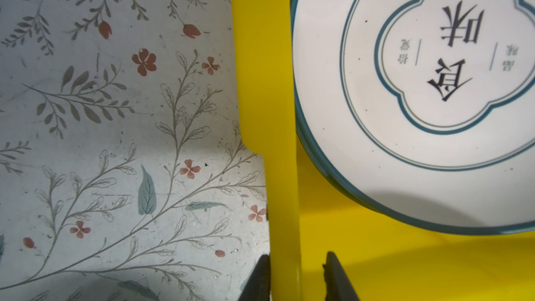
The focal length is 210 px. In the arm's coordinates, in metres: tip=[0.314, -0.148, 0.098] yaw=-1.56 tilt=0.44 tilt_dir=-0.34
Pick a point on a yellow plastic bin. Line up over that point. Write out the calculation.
Yellow plastic bin: at (262, 84)
Where the gripper would land: (294, 267)
Offset right in the picture ≈ -0.014 m
Offset up in the picture ≈ 0.071 m
Picture right, in the arm's axes = (cos(yaw), sin(yaw)) = (cos(-1.56), sin(-1.56)) = (0.011, -1.000)
Picture up, in the arm's axes = (-sin(yaw), cos(yaw)) = (1.000, 0.011)
Move = offset right × picture right + offset up × picture up = -0.014 × (0.011, -1.000) + 0.071 × (1.000, 0.011) = (0.071, 0.015) m
Target = tip + move = (0.314, -0.148) + (0.071, 0.015) = (0.385, -0.133) m
Distance to move = √(0.071² + 0.015²) = 0.073 m
Already lined up (within 0.02 m)? 0.073 ≥ 0.02, so no
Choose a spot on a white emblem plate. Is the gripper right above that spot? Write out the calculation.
White emblem plate: at (454, 67)
Where the gripper would land: (294, 267)
Offset right in the picture ≈ 0.102 m
Offset up in the picture ≈ 0.092 m
Picture right, in the arm's axes = (cos(yaw), sin(yaw)) = (cos(-1.56), sin(-1.56)) = (0.011, -1.000)
Picture up, in the arm's axes = (-sin(yaw), cos(yaw)) = (1.000, 0.011)
Move = offset right × picture right + offset up × picture up = 0.102 × (0.011, -1.000) + 0.092 × (1.000, 0.011) = (0.093, -0.101) m
Target = tip + move = (0.314, -0.148) + (0.093, -0.101) = (0.407, -0.249) m
Distance to move = √(0.093² + (-0.101)²) = 0.137 m
Lined up (within 0.02 m)? 0.137 ≥ 0.02, so no
